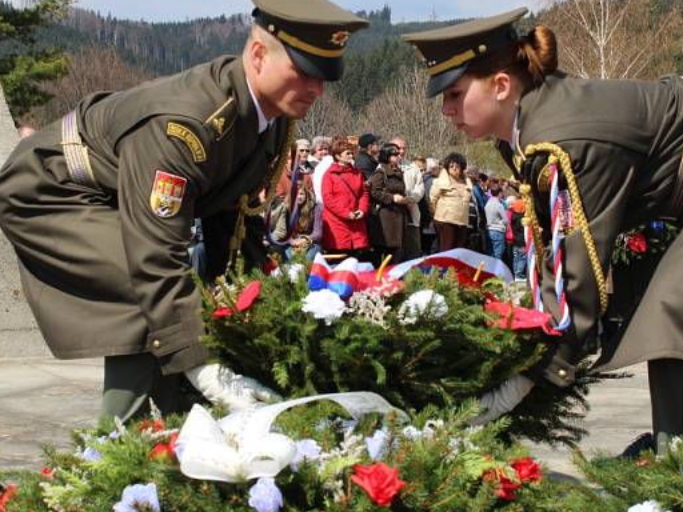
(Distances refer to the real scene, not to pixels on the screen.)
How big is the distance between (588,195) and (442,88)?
62 cm

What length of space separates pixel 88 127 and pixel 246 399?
125 centimetres

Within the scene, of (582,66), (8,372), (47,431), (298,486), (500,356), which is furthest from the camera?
(582,66)

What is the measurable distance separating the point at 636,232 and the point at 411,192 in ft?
33.6

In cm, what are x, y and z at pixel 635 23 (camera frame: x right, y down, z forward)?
(948, -750, 4241)

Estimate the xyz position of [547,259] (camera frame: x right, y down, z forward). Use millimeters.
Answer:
(658, 11, 4239)

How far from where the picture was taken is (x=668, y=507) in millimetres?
3542

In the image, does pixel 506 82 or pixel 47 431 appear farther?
pixel 47 431

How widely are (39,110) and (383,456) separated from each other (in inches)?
2454

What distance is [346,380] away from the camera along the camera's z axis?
403 cm

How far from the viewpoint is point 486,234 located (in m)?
16.8

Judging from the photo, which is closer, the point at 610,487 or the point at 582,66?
the point at 610,487

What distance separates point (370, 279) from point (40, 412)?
10.9ft

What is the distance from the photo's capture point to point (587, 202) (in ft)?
13.4

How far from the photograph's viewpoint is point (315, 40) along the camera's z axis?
4.42 meters

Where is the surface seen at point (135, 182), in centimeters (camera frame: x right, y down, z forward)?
(-66, -24, 431)

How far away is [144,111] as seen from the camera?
4.47 m

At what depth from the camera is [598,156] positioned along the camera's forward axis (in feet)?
13.4

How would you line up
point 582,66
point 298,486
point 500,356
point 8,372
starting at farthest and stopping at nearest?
point 582,66 → point 8,372 → point 500,356 → point 298,486

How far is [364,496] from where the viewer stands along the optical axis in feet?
10.5

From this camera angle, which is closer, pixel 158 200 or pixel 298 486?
pixel 298 486

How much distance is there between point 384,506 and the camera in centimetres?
320

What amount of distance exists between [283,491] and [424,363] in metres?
0.87
